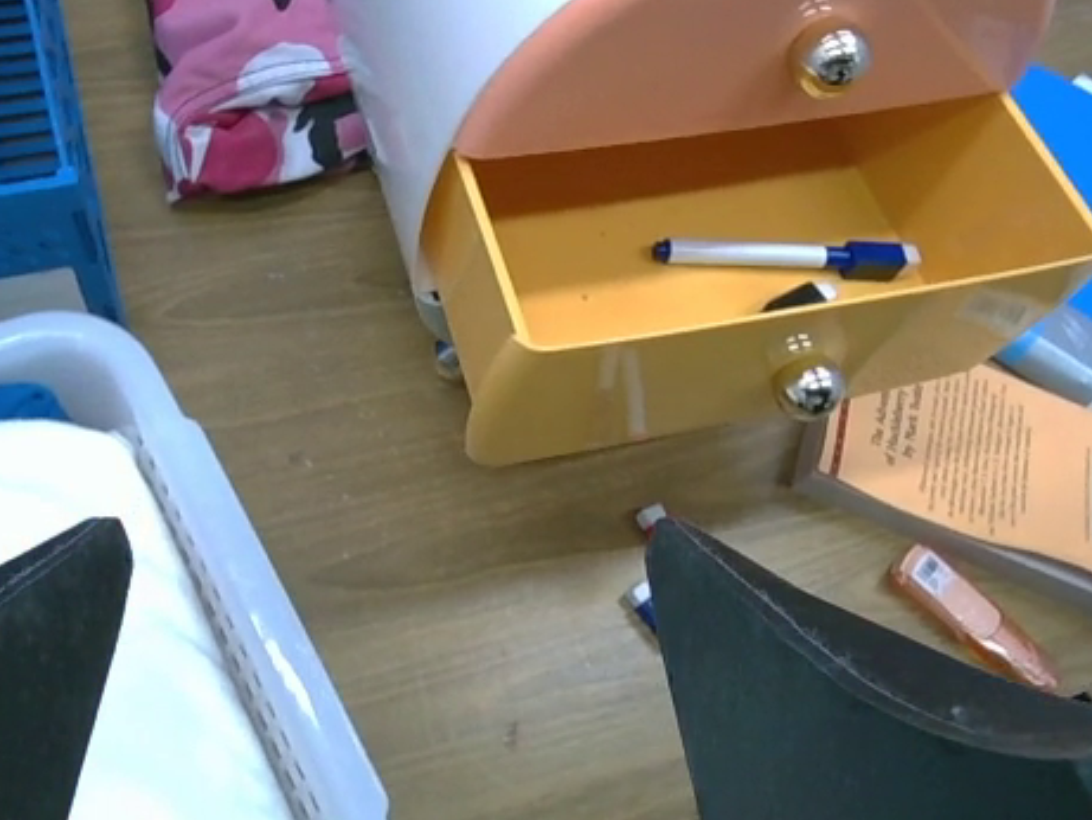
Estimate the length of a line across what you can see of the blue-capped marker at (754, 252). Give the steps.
True span ≈ 11.1 cm
Edge pixels: (655, 245), (917, 264)
Span in pixels = sqrt((917 - 655)^2 + (264 - 245)^2) = 263 px
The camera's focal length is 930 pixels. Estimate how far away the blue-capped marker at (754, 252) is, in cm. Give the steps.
Distance = focal length * true span / span in pixels = 930 * 11.1 / 263 = 39.3 cm
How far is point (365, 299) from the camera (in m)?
0.469
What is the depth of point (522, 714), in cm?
39.0
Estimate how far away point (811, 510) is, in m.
0.451
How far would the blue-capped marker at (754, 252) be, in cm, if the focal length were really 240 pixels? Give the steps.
Distance = focal length * true span / span in pixels = 240 * 11.1 / 263 = 10.1 cm
